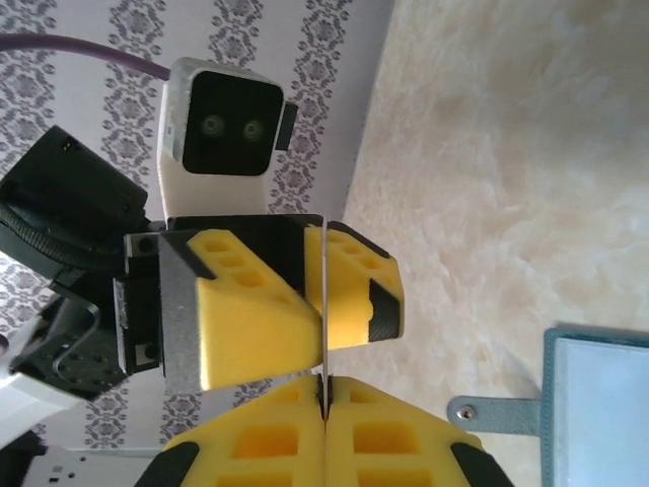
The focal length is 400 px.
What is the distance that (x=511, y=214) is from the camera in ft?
0.920

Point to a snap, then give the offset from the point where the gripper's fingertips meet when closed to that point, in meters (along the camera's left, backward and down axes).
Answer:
[466, 413], offset (-0.104, -0.197, 0.086)

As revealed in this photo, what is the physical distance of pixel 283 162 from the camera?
26.66 inches

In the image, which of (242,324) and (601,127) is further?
(601,127)

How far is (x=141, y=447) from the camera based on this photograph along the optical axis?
72.9 centimetres

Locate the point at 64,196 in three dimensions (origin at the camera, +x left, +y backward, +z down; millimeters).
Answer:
(130, -197, -26)

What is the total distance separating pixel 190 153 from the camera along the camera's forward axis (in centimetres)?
16.4

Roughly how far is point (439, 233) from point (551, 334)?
14.7cm

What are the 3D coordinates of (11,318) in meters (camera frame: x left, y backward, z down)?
(0.463, -0.583, 0.104)

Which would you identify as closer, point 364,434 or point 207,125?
point 364,434

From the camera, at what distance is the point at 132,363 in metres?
0.166

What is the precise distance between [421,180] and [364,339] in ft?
0.968

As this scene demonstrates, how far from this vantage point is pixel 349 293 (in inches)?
5.69

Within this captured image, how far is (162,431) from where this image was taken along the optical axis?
73.0cm

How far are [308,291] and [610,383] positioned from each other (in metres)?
0.160

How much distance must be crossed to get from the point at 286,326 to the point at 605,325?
0.184 metres

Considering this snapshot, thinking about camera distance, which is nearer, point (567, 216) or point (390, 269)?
point (390, 269)

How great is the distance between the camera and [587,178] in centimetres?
22.7
